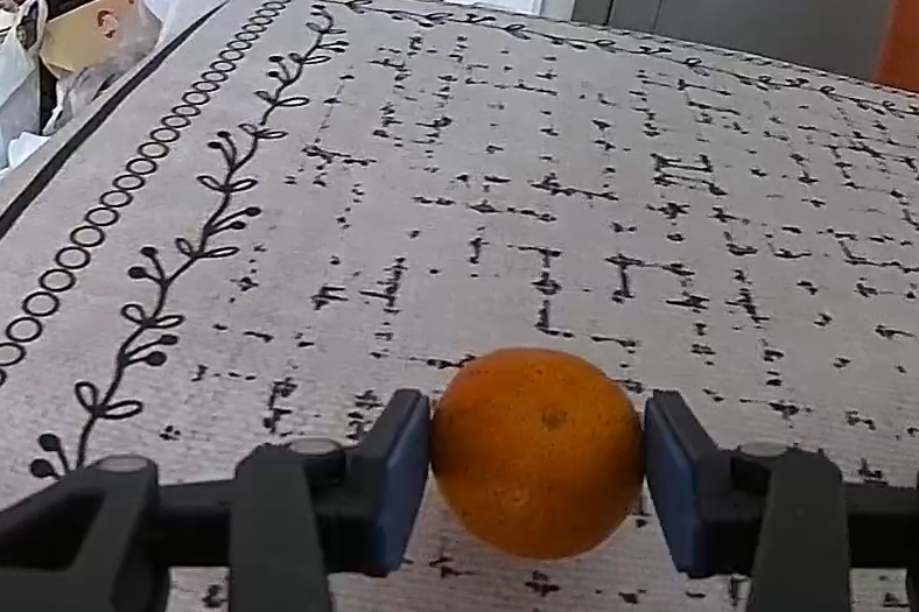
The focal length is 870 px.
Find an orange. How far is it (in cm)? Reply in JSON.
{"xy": [534, 434], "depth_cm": 13.2}
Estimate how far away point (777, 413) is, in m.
0.23
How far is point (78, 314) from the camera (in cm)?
21.1
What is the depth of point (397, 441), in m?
0.12
